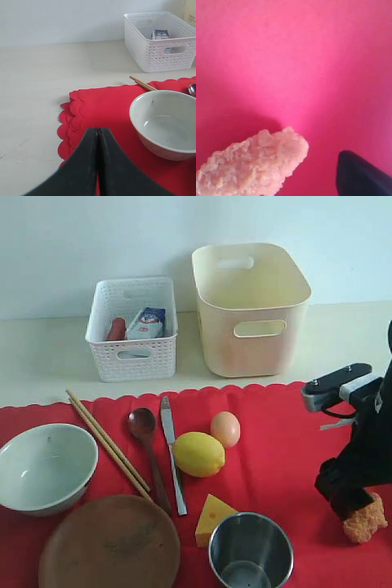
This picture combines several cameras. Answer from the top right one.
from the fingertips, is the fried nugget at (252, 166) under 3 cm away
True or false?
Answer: true
